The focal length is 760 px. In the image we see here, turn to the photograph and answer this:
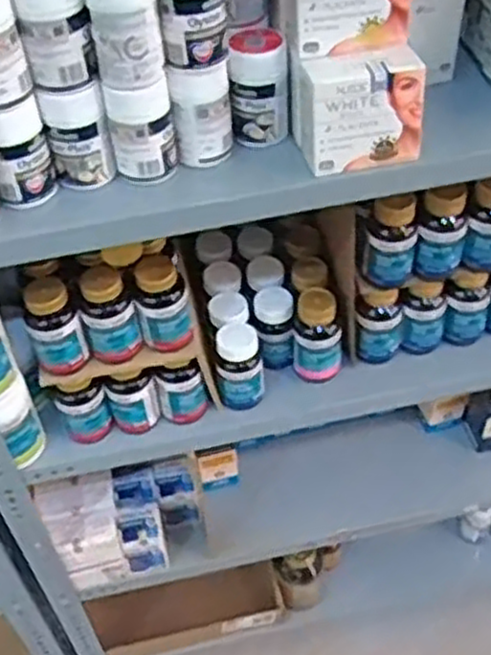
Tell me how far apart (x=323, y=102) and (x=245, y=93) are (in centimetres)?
8.1

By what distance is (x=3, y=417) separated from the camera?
0.78m

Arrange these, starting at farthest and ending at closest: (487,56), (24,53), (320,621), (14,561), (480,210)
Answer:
1. (320,621)
2. (14,561)
3. (480,210)
4. (487,56)
5. (24,53)

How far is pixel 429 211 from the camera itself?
30.87 inches

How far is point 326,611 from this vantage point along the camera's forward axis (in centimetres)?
142.3

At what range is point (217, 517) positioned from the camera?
1162 millimetres

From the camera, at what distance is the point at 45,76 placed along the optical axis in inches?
22.42

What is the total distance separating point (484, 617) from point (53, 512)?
0.83m

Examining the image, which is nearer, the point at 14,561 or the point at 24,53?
the point at 24,53

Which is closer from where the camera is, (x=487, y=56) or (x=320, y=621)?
(x=487, y=56)

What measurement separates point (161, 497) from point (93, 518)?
10.2 cm

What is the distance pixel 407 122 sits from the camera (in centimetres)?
61.5

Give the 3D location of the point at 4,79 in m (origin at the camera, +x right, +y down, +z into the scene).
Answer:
(-0.177, -0.182, 0.550)

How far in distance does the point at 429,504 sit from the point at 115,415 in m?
0.58

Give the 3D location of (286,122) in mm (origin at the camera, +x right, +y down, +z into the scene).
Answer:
(36, -181, 662)

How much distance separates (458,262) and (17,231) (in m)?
0.47

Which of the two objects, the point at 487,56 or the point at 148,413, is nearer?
the point at 487,56

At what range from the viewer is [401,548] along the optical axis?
1427mm

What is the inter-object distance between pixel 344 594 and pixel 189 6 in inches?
45.44

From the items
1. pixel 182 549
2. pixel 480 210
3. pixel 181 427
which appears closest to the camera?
pixel 480 210

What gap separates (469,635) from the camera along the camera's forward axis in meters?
1.41

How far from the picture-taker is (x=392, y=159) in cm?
63.6

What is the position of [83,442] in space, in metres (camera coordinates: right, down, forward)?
(-0.181, 0.129, 0.867)
